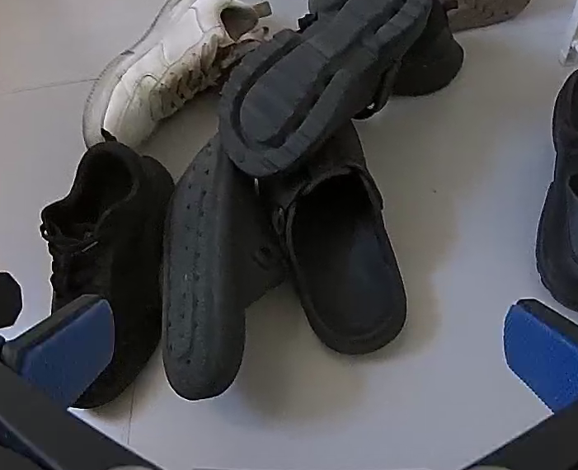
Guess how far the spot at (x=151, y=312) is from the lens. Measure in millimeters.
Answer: Estimated at 625 mm.
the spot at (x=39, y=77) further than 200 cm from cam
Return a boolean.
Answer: false
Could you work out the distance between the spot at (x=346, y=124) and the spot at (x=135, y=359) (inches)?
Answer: About 12.9 in, straight-line.
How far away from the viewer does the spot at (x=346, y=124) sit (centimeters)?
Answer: It's roughly 62.4 cm from the lens.
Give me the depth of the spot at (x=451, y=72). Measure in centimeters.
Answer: Estimated at 69.1 cm.
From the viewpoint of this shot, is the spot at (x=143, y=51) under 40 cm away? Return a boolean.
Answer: false
